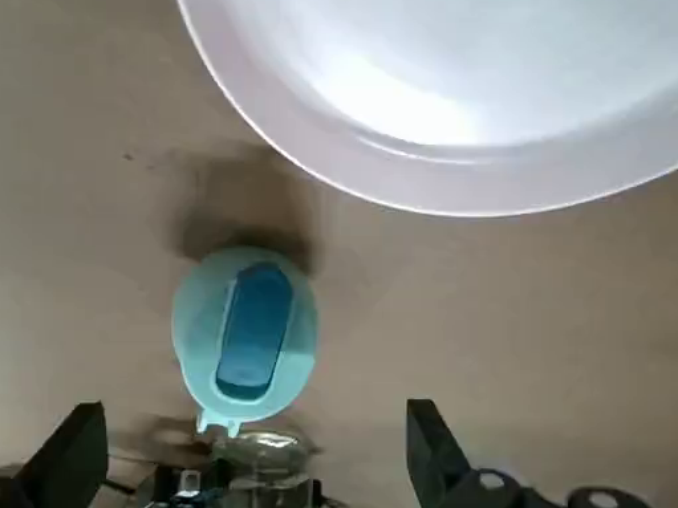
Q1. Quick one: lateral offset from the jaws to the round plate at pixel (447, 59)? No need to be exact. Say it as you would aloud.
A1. Right by six centimetres

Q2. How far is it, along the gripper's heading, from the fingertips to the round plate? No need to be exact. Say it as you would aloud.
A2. Two centimetres

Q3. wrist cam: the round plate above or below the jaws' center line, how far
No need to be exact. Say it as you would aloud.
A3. Up by eleven centimetres

